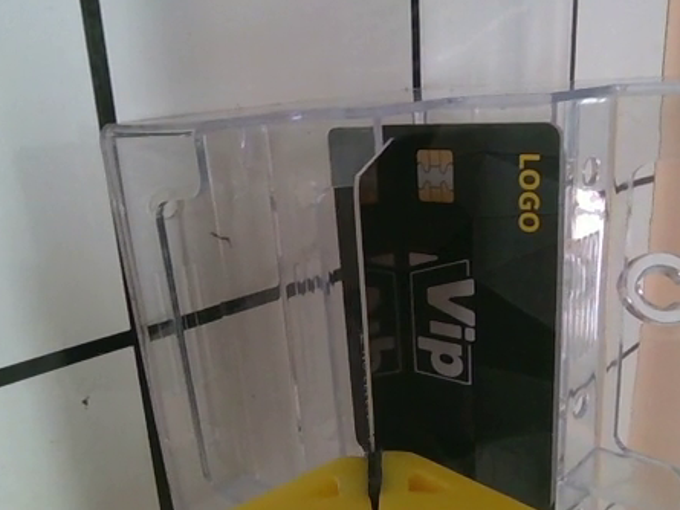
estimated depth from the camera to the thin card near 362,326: 14.4 cm
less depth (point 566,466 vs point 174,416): Point 566,466
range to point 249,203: 15.3 cm
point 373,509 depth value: 7.2 cm
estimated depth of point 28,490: 12.9 cm
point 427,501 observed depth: 7.3 cm
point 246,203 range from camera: 15.3 cm
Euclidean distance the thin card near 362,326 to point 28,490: 8.1 cm
